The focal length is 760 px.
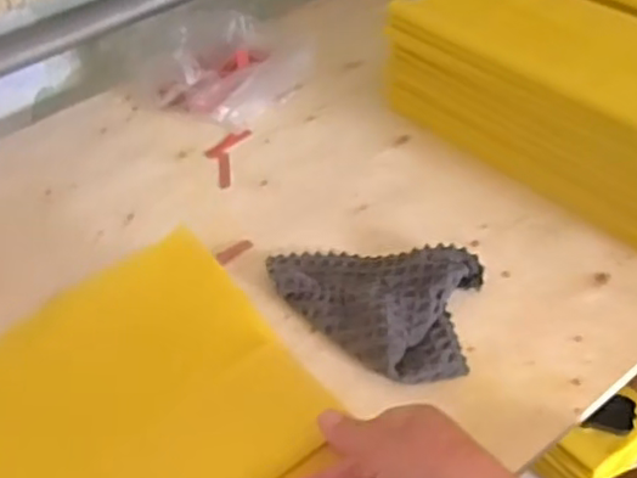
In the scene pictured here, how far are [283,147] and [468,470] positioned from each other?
1.610 ft

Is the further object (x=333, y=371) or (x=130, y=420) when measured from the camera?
(x=333, y=371)

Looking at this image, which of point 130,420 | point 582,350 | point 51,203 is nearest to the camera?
point 130,420

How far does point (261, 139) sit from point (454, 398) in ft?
1.23

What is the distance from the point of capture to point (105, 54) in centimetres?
97.4

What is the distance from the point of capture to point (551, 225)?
2.175ft

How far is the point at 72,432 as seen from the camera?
1.545 feet

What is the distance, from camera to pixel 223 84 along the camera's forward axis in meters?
0.82

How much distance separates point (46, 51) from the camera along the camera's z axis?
883 mm

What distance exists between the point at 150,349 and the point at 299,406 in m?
0.11

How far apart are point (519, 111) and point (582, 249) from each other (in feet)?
0.44

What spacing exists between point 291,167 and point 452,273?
233 millimetres

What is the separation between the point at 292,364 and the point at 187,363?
0.07 m

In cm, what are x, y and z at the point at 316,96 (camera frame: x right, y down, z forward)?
(-0.1, -15.5, 83.9)

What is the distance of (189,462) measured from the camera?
18.27 inches

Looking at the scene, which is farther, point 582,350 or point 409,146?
point 409,146

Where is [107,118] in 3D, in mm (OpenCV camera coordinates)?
(-230, -132, 861)

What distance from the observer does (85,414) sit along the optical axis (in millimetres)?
479

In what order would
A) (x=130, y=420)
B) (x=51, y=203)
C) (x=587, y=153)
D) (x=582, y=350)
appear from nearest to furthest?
(x=130, y=420) → (x=582, y=350) → (x=587, y=153) → (x=51, y=203)

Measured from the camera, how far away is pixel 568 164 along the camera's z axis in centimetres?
63.7

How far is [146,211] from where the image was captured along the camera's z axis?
738 mm

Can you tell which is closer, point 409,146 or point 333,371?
point 333,371

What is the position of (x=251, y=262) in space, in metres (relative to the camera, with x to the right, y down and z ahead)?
(-0.057, 0.020, 0.663)
